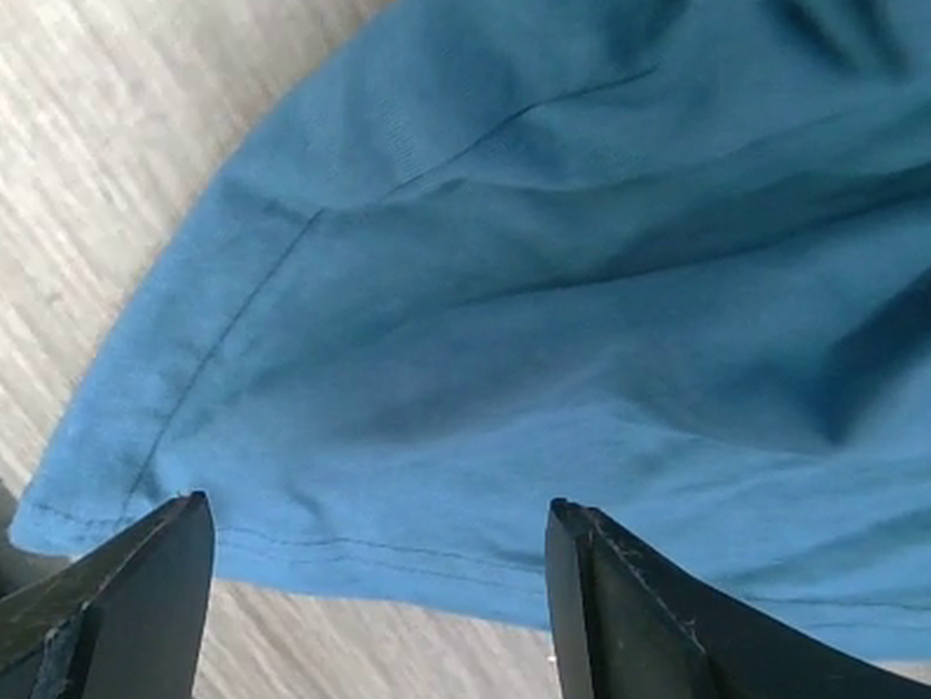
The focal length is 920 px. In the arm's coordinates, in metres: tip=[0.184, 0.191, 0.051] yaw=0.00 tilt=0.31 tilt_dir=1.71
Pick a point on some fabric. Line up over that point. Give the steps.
Fabric: pixel (709, 216)
Spot straight below the gripper: (393, 403)
Gap right in the picture: about 0.054 m
Gap up in the picture: about 0.040 m
Picture right, in the arm's axes = (cos(yaw), sin(yaw)) = (cos(0.00), sin(0.00)) = (1.000, 0.000)
Picture up, in the arm's axes = (-sin(yaw), cos(yaw)) = (0.000, 1.000)
Move = gap right * picture right + gap up * picture up = 0.054 * (1.000, 0.000) + 0.040 * (0.000, 1.000) = (0.054, 0.040) m
Target = tip + move = (0.184, 0.191) + (0.054, 0.040) = (0.238, 0.231) m
Length of the move = sqrt(0.054^2 + 0.040^2) = 0.067 m
Lined up to begin with (within 0.02 m)? 0.067 >= 0.02, so no
